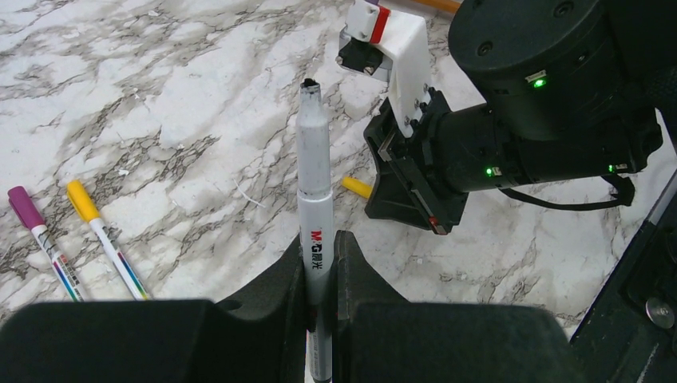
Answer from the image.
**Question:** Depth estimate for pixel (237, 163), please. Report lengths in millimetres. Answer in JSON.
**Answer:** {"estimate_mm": 340}

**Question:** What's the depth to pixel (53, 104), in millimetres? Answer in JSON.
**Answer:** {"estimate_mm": 332}

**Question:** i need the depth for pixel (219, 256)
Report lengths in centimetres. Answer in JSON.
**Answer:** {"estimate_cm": 30.3}

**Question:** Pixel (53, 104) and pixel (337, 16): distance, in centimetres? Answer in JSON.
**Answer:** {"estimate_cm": 32.7}

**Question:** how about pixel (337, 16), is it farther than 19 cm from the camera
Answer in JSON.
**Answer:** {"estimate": true}

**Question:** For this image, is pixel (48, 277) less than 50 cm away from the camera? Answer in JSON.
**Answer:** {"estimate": true}

